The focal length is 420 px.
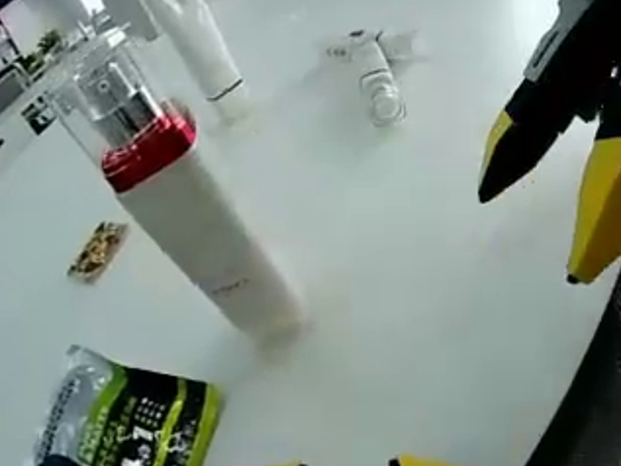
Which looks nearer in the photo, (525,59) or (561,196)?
(561,196)

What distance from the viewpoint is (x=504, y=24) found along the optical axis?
1.274ft

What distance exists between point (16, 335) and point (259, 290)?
311mm

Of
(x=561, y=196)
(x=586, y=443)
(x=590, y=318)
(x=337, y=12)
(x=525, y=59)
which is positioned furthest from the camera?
(x=337, y=12)

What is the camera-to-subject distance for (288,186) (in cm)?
30.5

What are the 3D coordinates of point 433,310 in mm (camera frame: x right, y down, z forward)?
(61, 38, 195)

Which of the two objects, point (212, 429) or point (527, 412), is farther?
point (212, 429)

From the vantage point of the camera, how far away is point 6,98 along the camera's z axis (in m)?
2.732

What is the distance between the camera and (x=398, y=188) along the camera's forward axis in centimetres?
26.2

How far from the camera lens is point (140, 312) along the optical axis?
276 millimetres

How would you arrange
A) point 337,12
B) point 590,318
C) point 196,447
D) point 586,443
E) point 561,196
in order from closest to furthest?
point 586,443
point 590,318
point 196,447
point 561,196
point 337,12

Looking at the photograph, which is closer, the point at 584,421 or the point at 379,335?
the point at 584,421

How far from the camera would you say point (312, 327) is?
0.215 m

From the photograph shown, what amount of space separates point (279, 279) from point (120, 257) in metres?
0.200

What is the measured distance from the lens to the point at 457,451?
5.75 inches

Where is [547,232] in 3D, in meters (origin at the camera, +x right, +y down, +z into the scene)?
(0.128, -0.003, 0.199)

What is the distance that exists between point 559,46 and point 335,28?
16.75 inches

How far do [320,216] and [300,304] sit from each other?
0.231 feet

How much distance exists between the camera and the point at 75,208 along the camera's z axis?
0.450 meters

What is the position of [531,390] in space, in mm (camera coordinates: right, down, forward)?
(95, 66, 150)

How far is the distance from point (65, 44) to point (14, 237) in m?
4.538

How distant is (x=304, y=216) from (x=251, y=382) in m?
0.117

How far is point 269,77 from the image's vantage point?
1.554 ft
